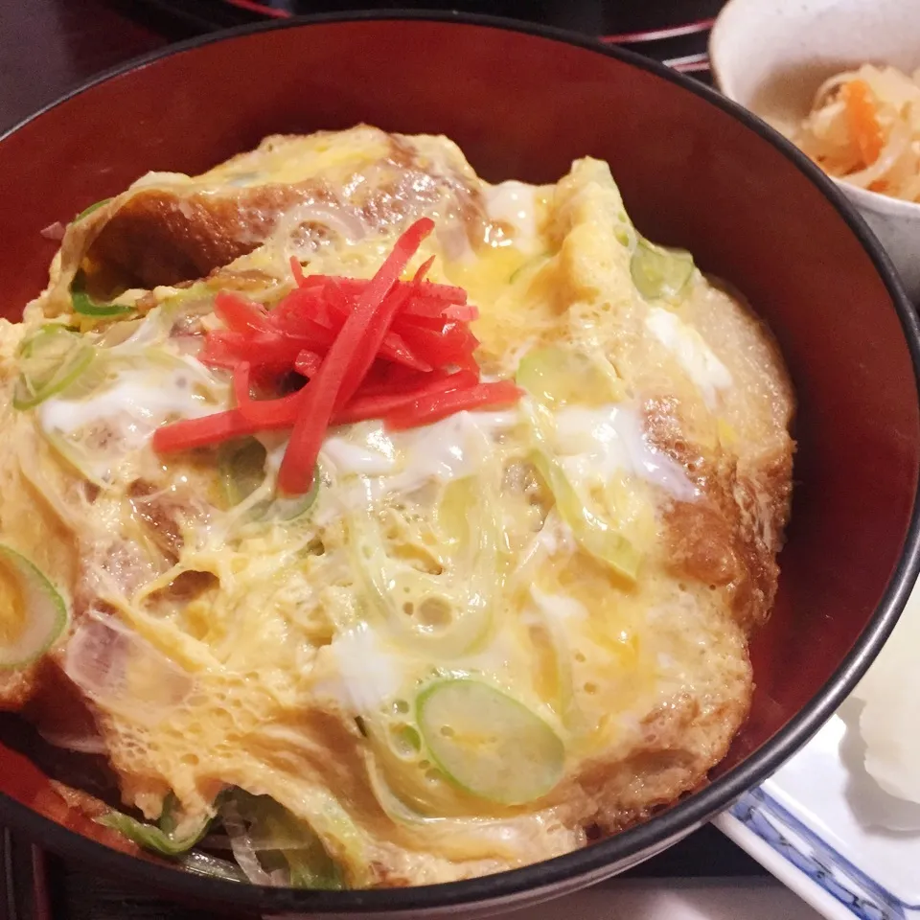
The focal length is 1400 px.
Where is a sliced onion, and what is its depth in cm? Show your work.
Pixel: (116, 666)
Edges: (71, 637), (177, 704)
Size in pixels = √((177 - 71)² + (704 - 637)²) = 125 px
Physical size ≈ 1.8 cm
Distance from the camera = focal length × physical size / size in pixels = 1400 × 1.8 / 125 = 20.2 cm
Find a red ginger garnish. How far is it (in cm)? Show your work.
Pixel: (343, 358)
Edges: (156, 430), (475, 315)
Size in pixels = √((475 - 156)² + (430 - 315)²) = 339 px
Physical size ≈ 5.1 cm
Distance from the camera = focal length × physical size / size in pixels = 1400 × 5.1 / 339 = 21.1 cm
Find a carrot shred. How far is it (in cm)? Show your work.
Pixel: (862, 120)
Edges: (852, 80), (872, 163)
Size in pixels = √((872 - 852)² + (163 - 80)²) = 85 px
Physical size ≈ 1.8 cm
Distance from the camera = focal length × physical size / size in pixels = 1400 × 1.8 / 85 = 29.6 cm
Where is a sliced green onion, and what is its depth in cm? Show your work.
Pixel: (431, 594)
Edges: (402, 642), (479, 483)
Size in pixels = √((479 - 402)² + (642 - 483)²) = 177 px
Physical size ≈ 2.5 cm
Distance from the camera = focal length × physical size / size in pixels = 1400 × 2.5 / 177 = 19.8 cm
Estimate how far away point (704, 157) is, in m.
0.258
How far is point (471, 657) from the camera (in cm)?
19.7
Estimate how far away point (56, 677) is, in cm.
20.2
